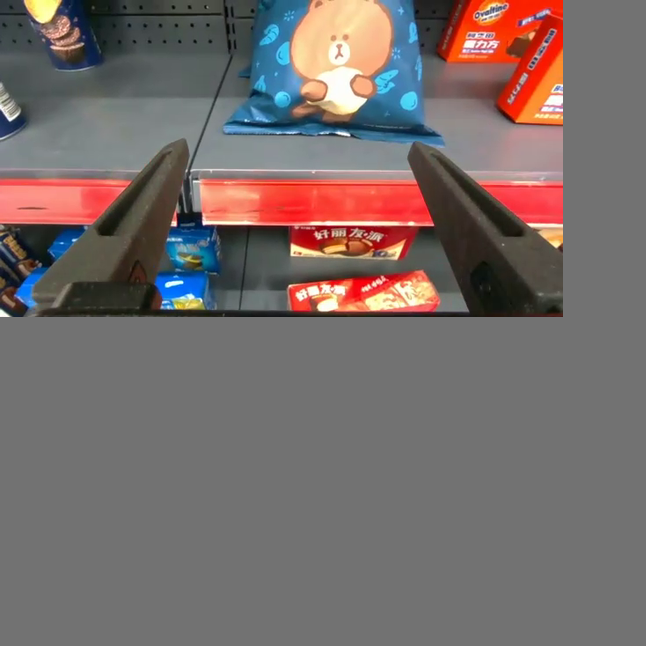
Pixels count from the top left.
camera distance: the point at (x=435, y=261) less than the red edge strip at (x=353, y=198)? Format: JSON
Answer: {"result": false}
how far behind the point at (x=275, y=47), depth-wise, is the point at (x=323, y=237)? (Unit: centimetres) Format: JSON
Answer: {"result_cm": 34.9}
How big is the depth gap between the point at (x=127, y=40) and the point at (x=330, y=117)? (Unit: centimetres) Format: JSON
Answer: {"result_cm": 17.6}
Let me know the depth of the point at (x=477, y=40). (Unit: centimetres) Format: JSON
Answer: {"result_cm": 44.2}
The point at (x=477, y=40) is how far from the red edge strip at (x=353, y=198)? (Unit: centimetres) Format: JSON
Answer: {"result_cm": 37.6}
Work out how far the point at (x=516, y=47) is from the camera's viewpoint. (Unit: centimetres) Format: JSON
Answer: {"result_cm": 44.7}
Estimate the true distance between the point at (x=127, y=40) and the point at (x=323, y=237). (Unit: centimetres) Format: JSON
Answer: {"result_cm": 53.3}
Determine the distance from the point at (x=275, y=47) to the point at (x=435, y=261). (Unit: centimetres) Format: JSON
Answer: {"result_cm": 63.2}
